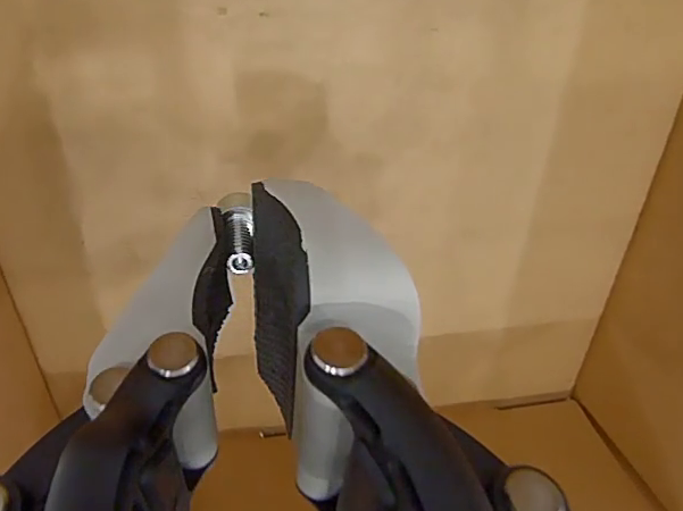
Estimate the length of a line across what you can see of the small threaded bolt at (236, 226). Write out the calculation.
True span ≈ 1.9 cm
Opposite edges: (233, 193), (241, 273)
Span in the image = √((241 − 233)² + (273 − 193)²) = 80 px
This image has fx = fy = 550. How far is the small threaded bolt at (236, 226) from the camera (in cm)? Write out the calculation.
Distance = focal length × true span ÷ span in the image = 550 × 1.9 ÷ 80 = 13.1 cm
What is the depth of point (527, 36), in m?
0.138
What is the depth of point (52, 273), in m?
0.163
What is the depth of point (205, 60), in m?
0.135
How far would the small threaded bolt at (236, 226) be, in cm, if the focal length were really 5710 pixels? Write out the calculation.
Distance = focal length × true span ÷ span in the image = 5710 × 1.9 ÷ 80 = 135.6 cm
